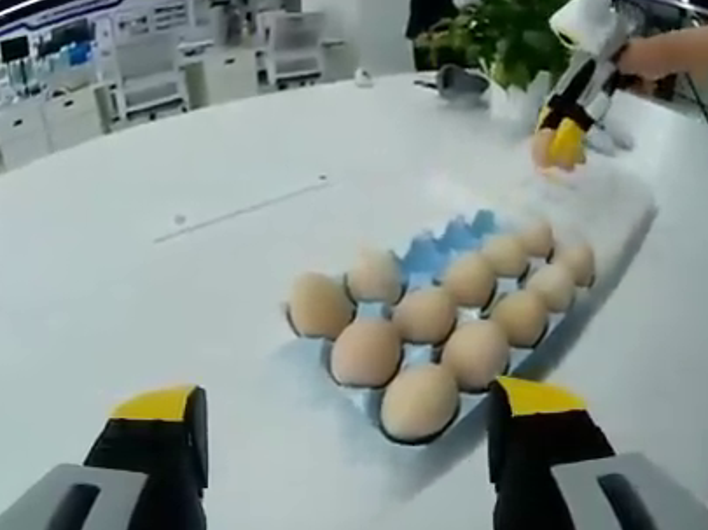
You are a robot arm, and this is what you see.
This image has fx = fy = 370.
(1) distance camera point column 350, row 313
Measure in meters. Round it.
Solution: 0.26
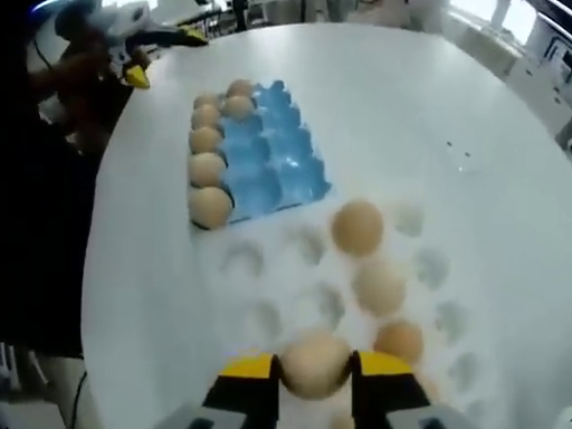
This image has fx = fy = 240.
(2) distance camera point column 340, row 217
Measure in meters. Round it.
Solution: 0.19
